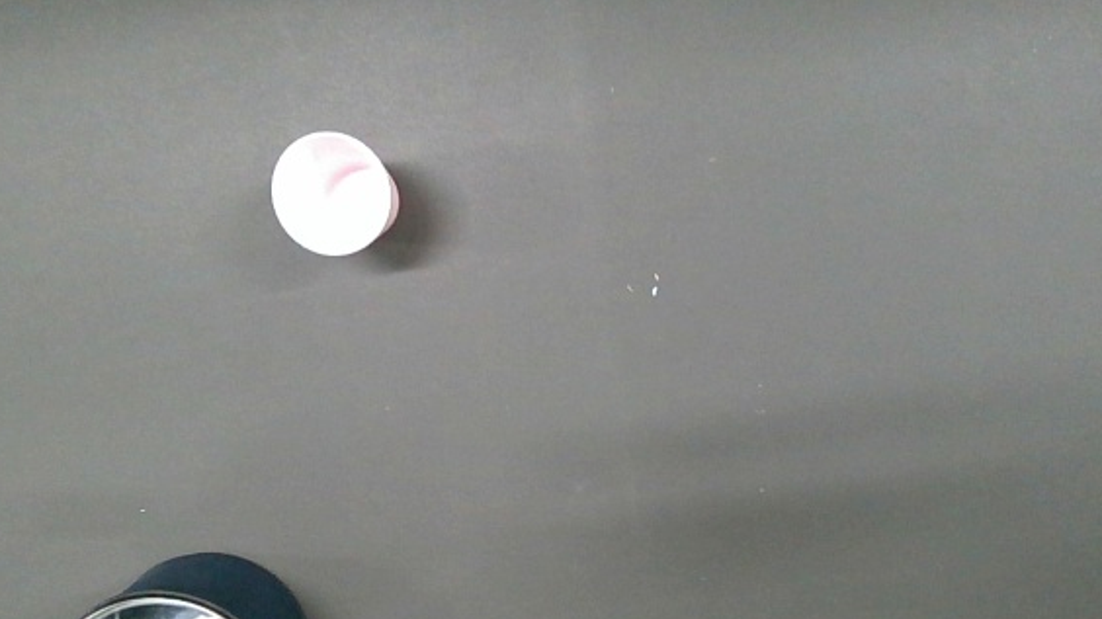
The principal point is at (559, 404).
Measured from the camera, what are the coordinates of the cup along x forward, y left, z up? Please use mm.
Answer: 504, 150, 141
